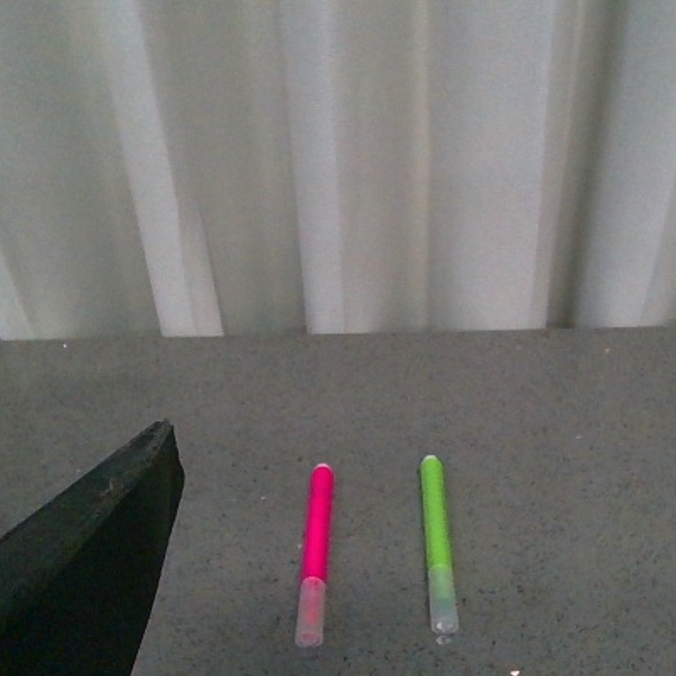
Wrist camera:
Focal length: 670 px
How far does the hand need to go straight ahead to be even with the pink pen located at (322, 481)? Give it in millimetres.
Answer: 268
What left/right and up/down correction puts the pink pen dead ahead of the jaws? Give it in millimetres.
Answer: left: 55, then down: 282
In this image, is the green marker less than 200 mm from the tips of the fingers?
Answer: No
